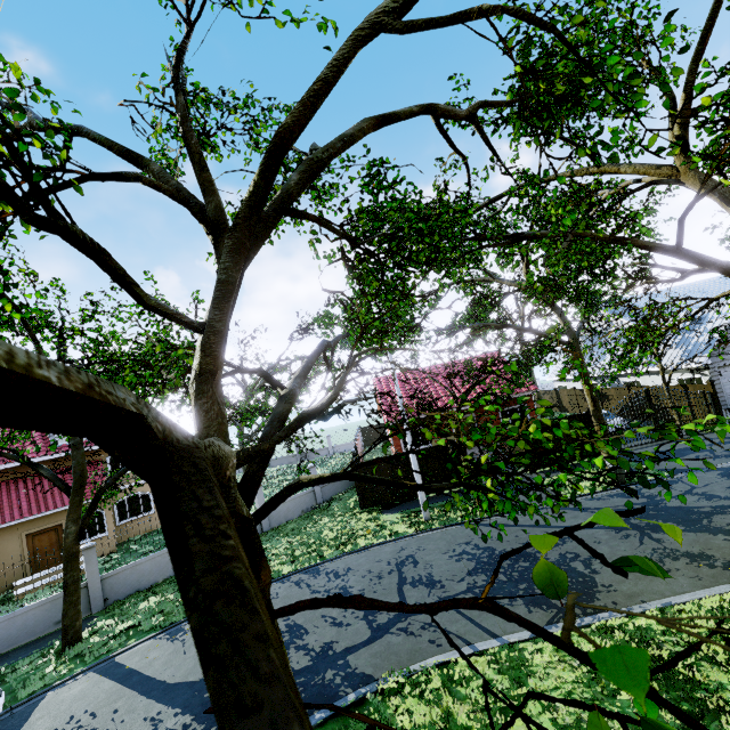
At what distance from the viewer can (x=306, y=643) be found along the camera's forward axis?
9.47 meters

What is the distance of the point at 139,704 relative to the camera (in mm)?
8586

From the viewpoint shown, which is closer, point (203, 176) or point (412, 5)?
point (412, 5)

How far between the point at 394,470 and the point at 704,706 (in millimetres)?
14162

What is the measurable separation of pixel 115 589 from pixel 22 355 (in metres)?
19.2

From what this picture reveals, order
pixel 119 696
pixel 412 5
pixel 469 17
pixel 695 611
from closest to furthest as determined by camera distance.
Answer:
pixel 469 17, pixel 412 5, pixel 695 611, pixel 119 696

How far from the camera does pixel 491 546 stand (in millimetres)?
12461

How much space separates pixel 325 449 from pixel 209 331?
39052 millimetres

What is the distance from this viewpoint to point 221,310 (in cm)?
448

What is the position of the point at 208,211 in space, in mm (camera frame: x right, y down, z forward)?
(-2276, -2226, 5297)

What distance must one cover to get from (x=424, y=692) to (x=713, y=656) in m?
5.23

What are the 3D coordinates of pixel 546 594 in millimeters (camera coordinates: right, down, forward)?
(427, 539, 856)

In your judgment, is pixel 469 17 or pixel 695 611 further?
pixel 695 611

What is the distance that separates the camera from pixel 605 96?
3.86m

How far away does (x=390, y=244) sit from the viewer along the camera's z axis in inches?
279

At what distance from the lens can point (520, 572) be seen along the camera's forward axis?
1058 centimetres

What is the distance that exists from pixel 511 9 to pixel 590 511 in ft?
49.4

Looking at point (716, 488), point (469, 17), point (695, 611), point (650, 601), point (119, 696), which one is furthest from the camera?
point (716, 488)

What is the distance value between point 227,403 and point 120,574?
797 cm

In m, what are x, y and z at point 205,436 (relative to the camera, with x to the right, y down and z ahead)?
(-1.95, 0.88, 4.48)

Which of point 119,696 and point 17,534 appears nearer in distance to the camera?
point 119,696

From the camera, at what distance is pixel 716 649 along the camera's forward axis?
21.5ft

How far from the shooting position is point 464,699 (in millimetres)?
6801
